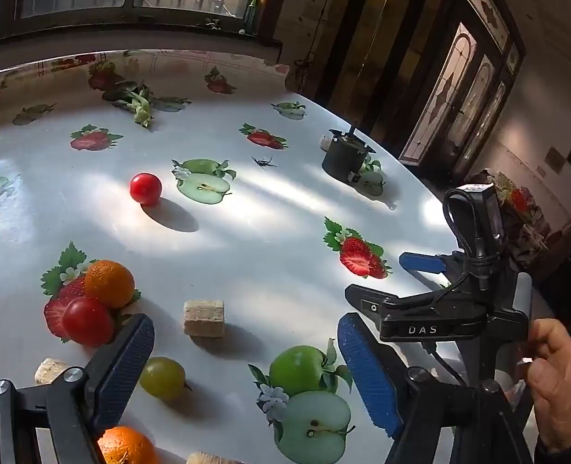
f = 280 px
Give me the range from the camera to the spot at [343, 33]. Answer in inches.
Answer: The camera sees the spot at [343, 33] at a depth of 47.1 inches.
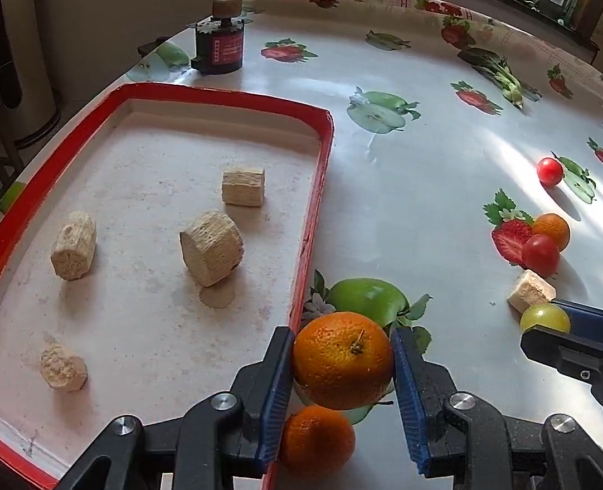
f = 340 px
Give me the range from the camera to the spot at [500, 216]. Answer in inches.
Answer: The camera sees the spot at [500, 216] at a depth of 10.3 inches.
